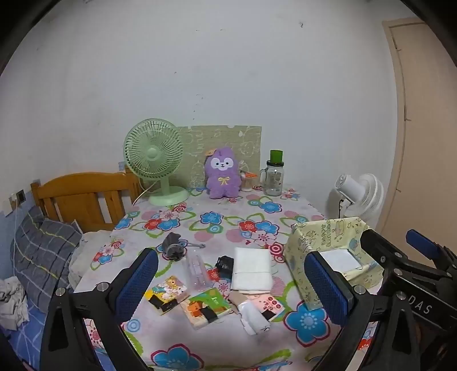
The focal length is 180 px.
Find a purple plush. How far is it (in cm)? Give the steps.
Location: (223, 174)
Endpoints: (205, 174), (240, 171)
Apparent size = √((240 − 205)² + (174 − 171)²) = 35 px
Actual size ≈ 14.3 cm
Distance from the camera = focal length × actual size ÷ apparent size = 180 × 14.3 ÷ 35 = 73.5 cm
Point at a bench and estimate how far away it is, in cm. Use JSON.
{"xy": [257, 211], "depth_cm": 60.1}
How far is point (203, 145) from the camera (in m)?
0.750
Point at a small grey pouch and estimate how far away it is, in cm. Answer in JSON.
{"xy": [172, 247], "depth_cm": 36.6}
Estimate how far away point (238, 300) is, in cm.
26.3
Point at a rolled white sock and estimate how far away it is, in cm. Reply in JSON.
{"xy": [254, 317], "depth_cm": 23.4}
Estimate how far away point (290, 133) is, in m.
0.769
